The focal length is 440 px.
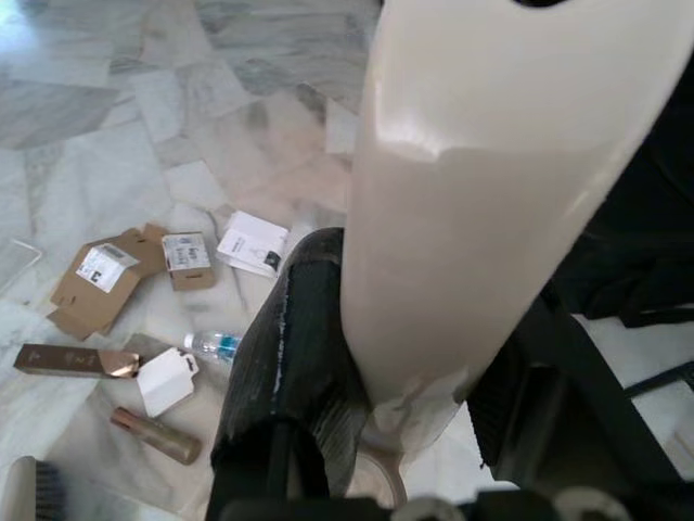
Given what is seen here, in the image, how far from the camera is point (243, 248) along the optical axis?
3.039ft

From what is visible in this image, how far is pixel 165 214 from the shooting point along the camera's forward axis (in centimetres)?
102.3

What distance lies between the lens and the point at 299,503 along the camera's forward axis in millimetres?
63

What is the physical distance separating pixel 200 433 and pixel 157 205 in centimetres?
55.0

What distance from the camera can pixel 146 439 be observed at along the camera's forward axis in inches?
28.30

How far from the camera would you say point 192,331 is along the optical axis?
0.852 m

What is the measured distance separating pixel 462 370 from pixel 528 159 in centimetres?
3.4

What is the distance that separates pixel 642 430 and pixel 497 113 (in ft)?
0.213

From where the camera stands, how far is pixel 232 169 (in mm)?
1119

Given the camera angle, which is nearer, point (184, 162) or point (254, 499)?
point (254, 499)

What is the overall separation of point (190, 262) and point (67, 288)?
244mm

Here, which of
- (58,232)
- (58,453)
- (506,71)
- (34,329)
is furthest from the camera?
(58,232)

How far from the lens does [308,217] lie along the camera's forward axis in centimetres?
103.3

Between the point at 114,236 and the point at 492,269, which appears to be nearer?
the point at 492,269

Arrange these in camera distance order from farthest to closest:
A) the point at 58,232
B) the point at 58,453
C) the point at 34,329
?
the point at 58,232 → the point at 34,329 → the point at 58,453

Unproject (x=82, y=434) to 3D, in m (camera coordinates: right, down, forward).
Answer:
(-0.446, 0.303, 0.737)

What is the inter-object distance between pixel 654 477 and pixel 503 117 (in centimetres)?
6.0

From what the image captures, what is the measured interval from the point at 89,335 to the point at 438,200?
92.7 centimetres

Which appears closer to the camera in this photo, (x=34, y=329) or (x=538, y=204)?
(x=538, y=204)

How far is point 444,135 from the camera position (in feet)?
0.214

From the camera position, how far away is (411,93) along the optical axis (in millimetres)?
68

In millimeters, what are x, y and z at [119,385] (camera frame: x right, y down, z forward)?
(-409, 236, 784)

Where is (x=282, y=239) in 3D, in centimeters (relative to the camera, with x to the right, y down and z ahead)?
(-14.2, -3.3, 95.3)
